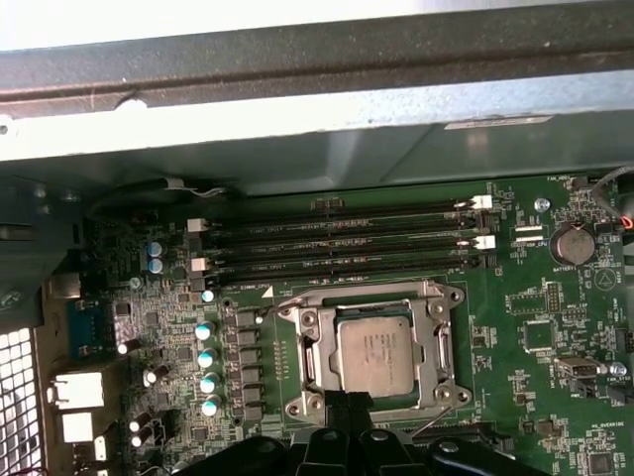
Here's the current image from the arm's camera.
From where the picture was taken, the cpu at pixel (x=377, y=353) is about 21 cm away.
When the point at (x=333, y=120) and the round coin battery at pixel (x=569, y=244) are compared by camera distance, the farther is the round coin battery at pixel (x=569, y=244).
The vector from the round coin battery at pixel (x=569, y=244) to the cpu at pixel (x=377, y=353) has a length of 12 cm.
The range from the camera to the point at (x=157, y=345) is 22 cm.
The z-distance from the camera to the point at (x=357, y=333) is 21 cm.
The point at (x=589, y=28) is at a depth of 7 cm.
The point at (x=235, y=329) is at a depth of 22 cm.
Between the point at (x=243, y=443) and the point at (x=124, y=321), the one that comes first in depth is the point at (x=243, y=443).
